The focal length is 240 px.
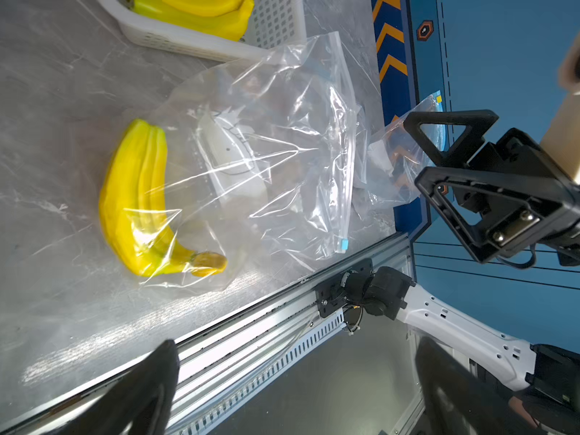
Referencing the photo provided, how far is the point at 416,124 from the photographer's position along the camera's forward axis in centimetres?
23.5

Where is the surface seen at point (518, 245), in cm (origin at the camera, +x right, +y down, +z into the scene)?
(16.1, 1.9, 16.5)

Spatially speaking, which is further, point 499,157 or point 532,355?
point 532,355

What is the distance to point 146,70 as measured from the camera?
1.106 ft

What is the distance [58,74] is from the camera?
0.937 ft

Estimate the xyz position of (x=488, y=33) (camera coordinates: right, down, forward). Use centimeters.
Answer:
(45.3, -39.4, 53.1)

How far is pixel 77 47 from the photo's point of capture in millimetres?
295

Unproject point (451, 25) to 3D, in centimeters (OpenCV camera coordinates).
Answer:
(40.3, -44.7, 58.3)

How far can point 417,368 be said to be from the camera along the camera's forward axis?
0.097 m

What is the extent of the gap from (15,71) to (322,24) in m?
0.524

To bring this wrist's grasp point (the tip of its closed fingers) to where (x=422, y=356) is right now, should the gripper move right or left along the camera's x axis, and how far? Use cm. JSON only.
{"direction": "right", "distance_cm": 4.7}

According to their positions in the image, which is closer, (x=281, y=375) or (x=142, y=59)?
(x=142, y=59)

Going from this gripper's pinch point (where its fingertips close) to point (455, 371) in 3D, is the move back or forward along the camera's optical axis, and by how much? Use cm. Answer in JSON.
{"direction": "back", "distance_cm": 2.1}

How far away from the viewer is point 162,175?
27.9 centimetres

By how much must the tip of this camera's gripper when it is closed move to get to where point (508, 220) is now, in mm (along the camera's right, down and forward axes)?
(150, -47, 70)

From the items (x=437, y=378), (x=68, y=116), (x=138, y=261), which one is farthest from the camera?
(x=68, y=116)

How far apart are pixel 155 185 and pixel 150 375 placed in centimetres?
23.2

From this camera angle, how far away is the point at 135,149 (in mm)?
254

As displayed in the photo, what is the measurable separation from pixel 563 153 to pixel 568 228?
0.178 feet

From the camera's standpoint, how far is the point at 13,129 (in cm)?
26.7

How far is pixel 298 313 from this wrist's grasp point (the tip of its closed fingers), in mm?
420

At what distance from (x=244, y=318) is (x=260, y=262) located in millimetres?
91

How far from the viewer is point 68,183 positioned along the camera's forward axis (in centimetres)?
29.2

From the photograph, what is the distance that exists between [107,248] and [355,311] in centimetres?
50.7

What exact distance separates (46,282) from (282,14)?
46.5 cm

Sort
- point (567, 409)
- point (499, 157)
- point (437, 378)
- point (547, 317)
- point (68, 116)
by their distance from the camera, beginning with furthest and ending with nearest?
1. point (547, 317)
2. point (567, 409)
3. point (68, 116)
4. point (499, 157)
5. point (437, 378)
